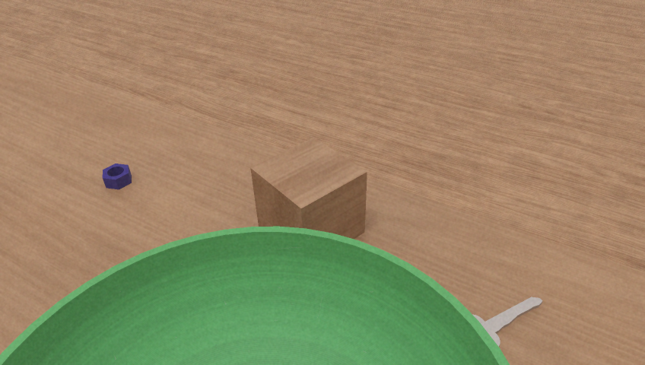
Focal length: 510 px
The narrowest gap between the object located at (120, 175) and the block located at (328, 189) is 3.8in.
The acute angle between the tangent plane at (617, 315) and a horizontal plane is 0°.
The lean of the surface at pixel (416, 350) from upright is 38°.
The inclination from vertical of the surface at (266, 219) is 0°.
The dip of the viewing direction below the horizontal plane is 39°.
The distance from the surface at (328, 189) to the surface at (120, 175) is 5.9in.
